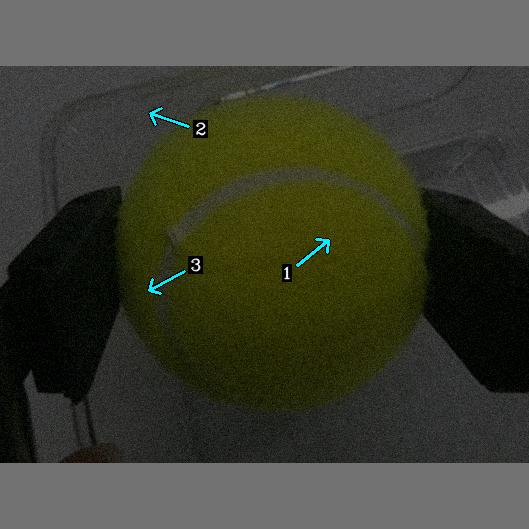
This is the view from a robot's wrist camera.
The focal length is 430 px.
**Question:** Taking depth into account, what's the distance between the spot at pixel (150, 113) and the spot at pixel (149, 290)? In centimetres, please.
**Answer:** 12.5

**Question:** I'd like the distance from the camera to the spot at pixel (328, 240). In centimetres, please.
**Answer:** 8.0

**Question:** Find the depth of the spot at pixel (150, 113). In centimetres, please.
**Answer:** 18.5

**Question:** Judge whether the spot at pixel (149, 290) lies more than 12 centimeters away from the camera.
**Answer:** Nope

